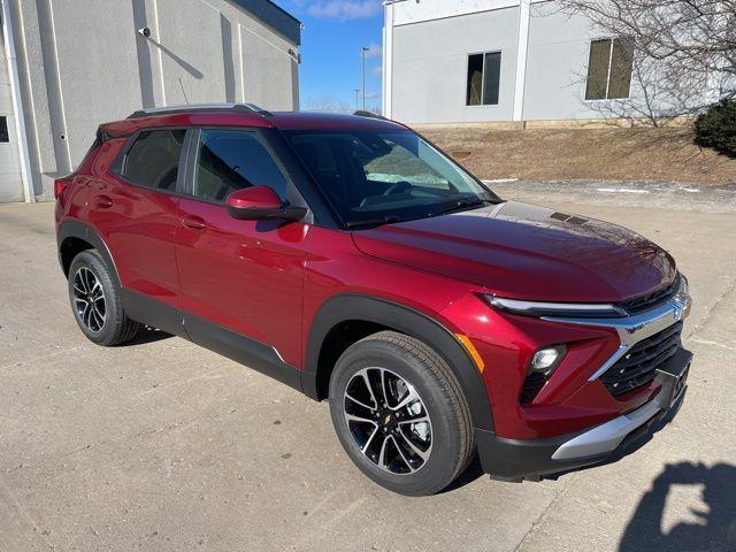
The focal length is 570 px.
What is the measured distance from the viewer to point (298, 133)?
10.7ft

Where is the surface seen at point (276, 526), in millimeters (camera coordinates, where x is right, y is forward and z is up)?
(-401, 2490, -1098)

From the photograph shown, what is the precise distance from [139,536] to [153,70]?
16.0m

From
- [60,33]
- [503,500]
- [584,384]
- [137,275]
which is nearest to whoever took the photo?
[584,384]

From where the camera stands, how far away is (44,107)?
44.3 ft

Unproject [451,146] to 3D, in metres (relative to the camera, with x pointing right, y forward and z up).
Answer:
(2.97, 20.20, 4.61)

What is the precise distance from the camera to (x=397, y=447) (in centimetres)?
265

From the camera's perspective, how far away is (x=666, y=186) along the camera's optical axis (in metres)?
12.9

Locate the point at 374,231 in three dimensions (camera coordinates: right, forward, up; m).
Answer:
(0.03, 2.77, 0.22)

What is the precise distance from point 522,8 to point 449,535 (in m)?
21.4

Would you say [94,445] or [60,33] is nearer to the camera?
[94,445]

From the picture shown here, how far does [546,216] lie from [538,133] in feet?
58.4

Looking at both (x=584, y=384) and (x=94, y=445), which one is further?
(x=94, y=445)

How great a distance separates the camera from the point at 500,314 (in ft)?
7.23

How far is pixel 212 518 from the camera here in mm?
2537

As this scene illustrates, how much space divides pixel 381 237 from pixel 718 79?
720 inches

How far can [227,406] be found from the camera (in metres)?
3.53

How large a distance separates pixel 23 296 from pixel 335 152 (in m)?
4.33

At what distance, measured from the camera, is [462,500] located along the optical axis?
2648 millimetres

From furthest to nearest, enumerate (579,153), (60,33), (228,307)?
(579,153)
(60,33)
(228,307)

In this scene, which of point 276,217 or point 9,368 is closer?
point 276,217

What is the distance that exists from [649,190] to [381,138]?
1073 cm

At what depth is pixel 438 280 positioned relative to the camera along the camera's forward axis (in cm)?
235
